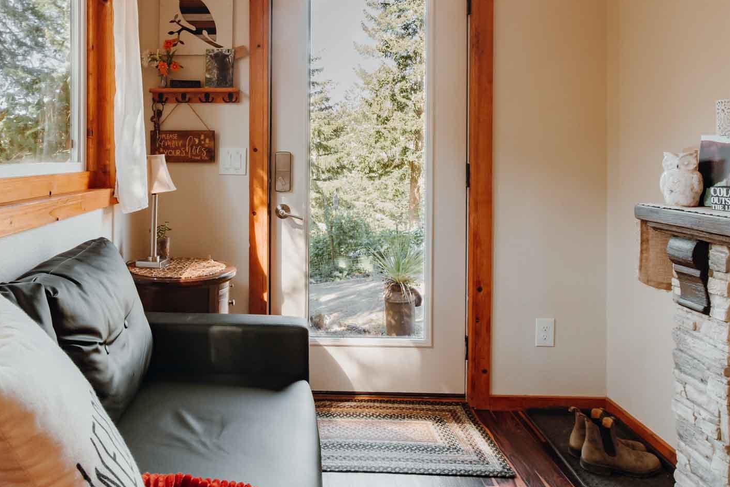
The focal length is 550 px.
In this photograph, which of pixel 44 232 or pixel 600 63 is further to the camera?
pixel 600 63

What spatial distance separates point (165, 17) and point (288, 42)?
0.61 m

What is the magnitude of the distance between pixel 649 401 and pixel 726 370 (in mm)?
853

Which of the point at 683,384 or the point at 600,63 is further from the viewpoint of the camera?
the point at 600,63

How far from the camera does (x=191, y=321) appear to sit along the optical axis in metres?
1.83

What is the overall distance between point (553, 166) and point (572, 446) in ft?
3.96

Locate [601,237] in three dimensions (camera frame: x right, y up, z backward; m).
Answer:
(1.10, 0.04, -2.71)

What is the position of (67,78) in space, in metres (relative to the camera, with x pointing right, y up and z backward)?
(-1.14, 0.63, -1.95)

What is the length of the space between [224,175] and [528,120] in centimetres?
148

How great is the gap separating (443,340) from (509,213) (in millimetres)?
690

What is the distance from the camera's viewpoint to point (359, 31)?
2.59 metres

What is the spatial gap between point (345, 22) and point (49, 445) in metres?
2.32

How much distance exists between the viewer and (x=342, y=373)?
276 centimetres

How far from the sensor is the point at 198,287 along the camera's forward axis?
7.16 ft

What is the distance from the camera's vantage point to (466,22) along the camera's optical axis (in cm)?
260

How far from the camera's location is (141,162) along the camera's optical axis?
213 centimetres

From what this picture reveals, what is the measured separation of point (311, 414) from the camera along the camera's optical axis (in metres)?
1.60

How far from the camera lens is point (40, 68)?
1728 millimetres

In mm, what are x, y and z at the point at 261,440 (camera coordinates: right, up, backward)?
(-262, -481, -1382)

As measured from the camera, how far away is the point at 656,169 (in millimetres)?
2330

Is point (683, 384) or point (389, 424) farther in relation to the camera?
point (389, 424)
